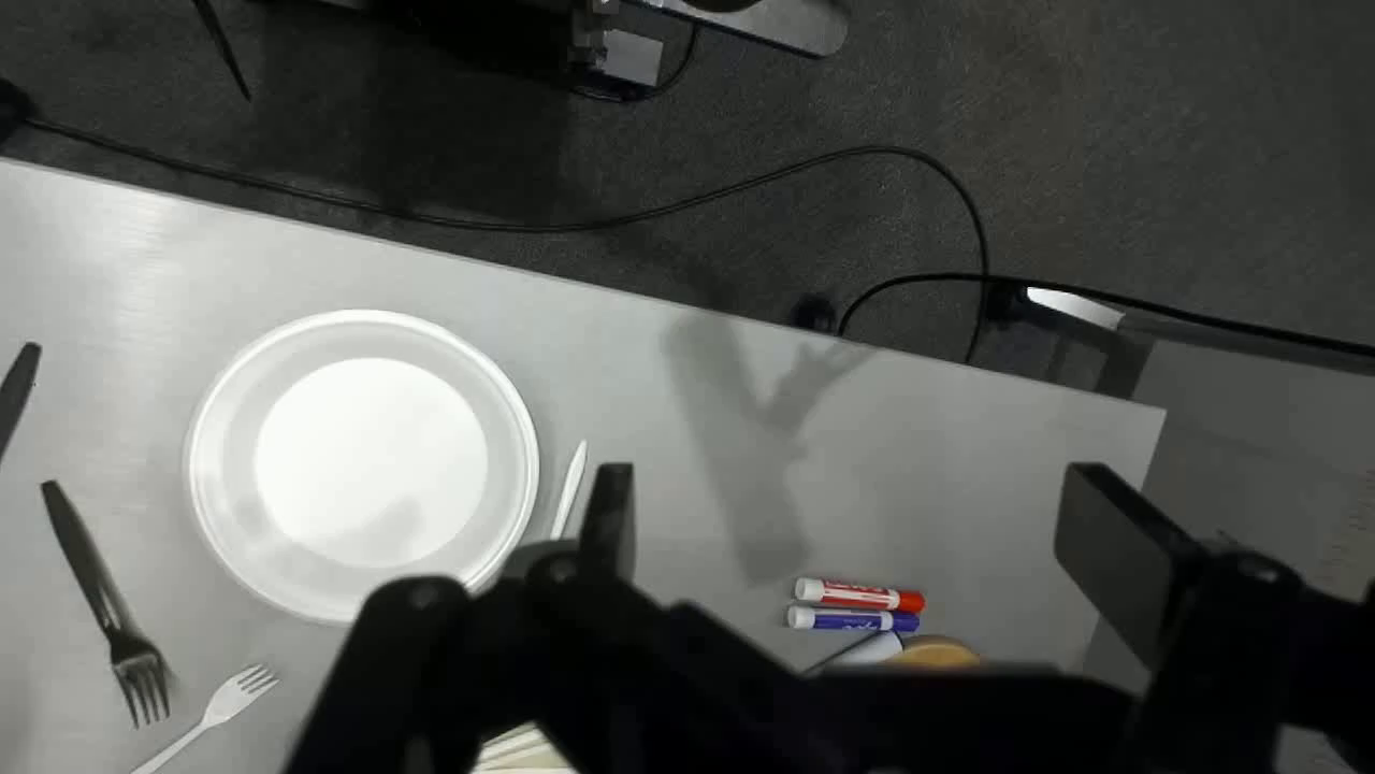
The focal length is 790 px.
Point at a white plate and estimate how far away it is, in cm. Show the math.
Location: (365, 455)
Endpoints: (192, 501), (530, 422)
Size in the image = sqrt((530 - 192)^2 + (501 - 422)^2) = 347 px
Actual size: about 22.2 cm
Depth = focal length * actual size / size in the image = 790 * 22.2 / 347 = 50.5 cm
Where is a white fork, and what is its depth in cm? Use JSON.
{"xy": [250, 684], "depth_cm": 56.5}
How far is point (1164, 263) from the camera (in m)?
1.609
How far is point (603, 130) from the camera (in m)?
1.272
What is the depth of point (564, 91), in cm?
124.5
